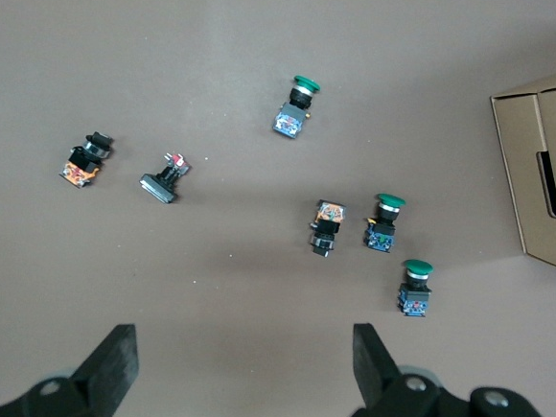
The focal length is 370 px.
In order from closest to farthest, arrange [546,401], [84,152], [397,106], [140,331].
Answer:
[84,152] → [397,106] → [140,331] → [546,401]

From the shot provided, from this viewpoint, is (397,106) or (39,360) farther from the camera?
(39,360)

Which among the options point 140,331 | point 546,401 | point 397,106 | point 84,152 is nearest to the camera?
point 84,152

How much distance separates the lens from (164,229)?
0.54 metres

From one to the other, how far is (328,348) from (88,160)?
1.460 feet

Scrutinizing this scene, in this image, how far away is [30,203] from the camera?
1.701 feet

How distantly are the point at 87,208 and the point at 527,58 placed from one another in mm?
655

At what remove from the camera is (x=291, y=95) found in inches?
19.25

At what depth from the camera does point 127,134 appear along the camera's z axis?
1.666 feet

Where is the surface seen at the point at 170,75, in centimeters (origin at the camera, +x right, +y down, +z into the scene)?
(-14.7, -18.1, 49.6)

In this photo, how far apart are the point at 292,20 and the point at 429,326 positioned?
494 millimetres

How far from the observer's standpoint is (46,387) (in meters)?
0.11

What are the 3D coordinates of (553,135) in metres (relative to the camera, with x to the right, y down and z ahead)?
(0.321, -0.085, 0.434)

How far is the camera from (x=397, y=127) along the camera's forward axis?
524 mm

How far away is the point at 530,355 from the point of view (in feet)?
1.97

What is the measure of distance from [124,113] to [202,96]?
11.1 centimetres

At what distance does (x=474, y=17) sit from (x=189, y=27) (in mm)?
388

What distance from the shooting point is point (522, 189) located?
51.8 cm

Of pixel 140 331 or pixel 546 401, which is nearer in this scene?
pixel 140 331

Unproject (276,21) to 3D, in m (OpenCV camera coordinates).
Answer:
(-0.002, -0.251, 0.491)

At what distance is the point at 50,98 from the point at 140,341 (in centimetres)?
37.6

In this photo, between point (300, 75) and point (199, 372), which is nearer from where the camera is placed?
point (300, 75)

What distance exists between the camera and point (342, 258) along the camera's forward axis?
0.56 meters
